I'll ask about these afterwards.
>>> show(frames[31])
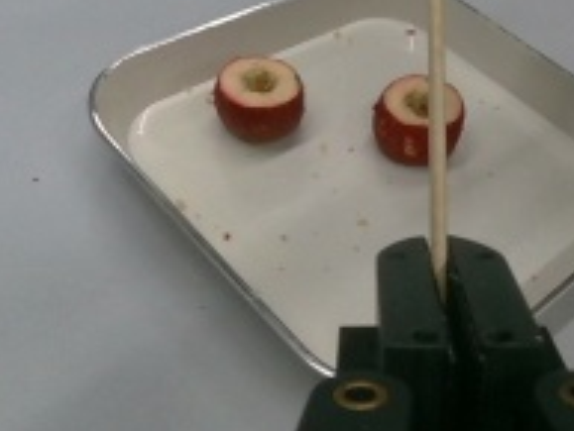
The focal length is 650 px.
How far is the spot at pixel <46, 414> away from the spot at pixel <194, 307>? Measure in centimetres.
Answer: 4.5
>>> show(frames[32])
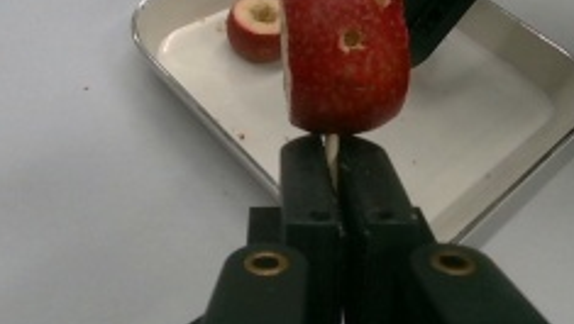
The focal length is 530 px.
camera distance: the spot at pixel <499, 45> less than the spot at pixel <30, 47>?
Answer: Nope.
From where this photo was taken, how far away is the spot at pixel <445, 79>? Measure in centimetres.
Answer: 23.2
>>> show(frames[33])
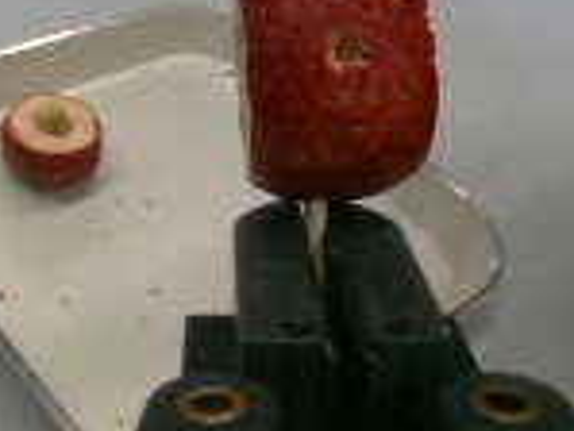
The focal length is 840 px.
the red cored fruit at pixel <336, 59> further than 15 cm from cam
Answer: Nope.
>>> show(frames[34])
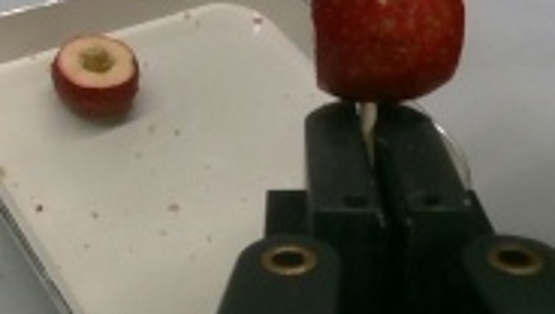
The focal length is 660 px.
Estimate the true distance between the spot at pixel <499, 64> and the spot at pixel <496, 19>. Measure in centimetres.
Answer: 3.9
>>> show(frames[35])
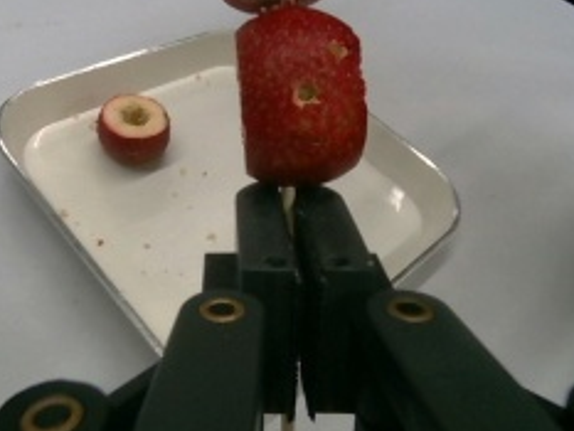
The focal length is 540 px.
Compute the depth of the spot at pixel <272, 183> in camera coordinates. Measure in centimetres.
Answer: 9.9
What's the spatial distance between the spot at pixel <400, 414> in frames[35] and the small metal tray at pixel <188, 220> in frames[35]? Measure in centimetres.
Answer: 15.2
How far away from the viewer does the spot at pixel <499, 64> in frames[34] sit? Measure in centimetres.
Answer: 32.0
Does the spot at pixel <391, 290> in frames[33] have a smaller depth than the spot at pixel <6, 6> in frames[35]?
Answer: Yep.
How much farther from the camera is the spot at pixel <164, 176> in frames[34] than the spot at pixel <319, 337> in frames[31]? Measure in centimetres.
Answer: 5.1
